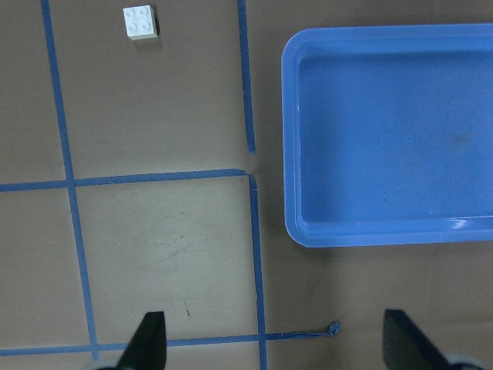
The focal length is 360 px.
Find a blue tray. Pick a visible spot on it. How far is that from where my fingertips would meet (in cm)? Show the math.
Where the fingertips would meet: pixel (276, 314), depth ≈ 16.0 cm
Blue tray: pixel (387, 105), depth ≈ 46.1 cm
Forward = object depth - fingertip depth = 46.1 - 16.0 = 30.1 cm
Right of the fingertips ≈ 16.8 cm
Down from the fingertips ≈ -16.1 cm
Total distance = sqrt(forward^2 + right^2 + down^2) = sqrt(30.1^2 + 16.8^2 + (-16.1)^2) = 38.0 cm
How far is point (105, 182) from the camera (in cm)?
47.7
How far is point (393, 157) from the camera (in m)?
0.472
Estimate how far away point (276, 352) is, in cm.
51.9
